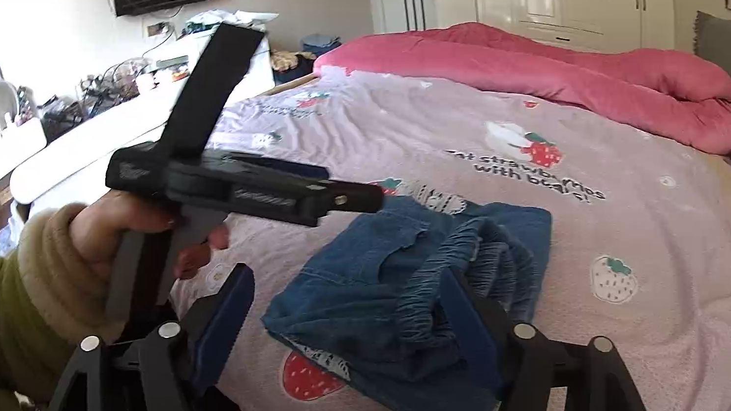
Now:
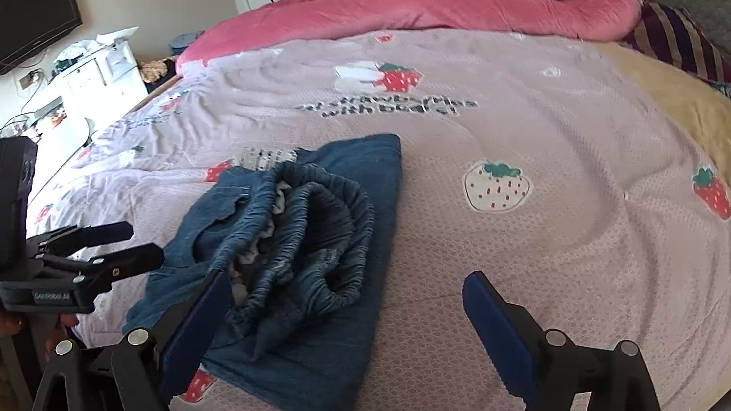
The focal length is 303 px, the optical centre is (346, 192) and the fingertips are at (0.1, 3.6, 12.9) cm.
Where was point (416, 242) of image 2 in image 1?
[551, 311]
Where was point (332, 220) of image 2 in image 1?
[501, 276]
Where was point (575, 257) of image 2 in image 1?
[655, 353]
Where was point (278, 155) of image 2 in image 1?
[448, 199]
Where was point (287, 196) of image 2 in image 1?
[480, 248]
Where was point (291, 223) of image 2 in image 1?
[481, 273]
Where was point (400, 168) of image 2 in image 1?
[549, 244]
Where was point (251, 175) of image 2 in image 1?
[429, 213]
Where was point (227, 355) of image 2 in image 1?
[386, 371]
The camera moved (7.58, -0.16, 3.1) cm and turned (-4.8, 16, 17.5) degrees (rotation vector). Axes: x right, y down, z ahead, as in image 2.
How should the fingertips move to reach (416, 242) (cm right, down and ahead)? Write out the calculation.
In image 1: (551, 311)
Lens distortion: too large to triangulate
Depth ~ 20.0 cm
Right of the camera ~ 4.8 cm
Down from the camera ~ 3.4 cm
From the fingertips = (right, down, depth) - fingertips = (4.8, 3.4, 20.0) - (0.1, 3.6, 12.9) = (4.7, -0.2, 7.1) cm
Would closing now pinch that exact spot? no
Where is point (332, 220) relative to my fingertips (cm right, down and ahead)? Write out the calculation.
In image 1: (501, 276)
Lens distortion: too large to triangulate
Depth ~ 17.6 cm
Right of the camera = (x - centre x) * depth / focal length = (332 - 346) * 17.6 / 303 = -0.8 cm
Down from the camera = (y - centre y) * depth / focal length = (220 - 192) * 17.6 / 303 = 1.6 cm
From the fingertips = (right, down, depth) - fingertips = (-0.8, 1.6, 17.6) - (0.1, 3.6, 12.9) = (-0.9, -2.0, 4.7) cm
Would closing now pinch that exact spot? no
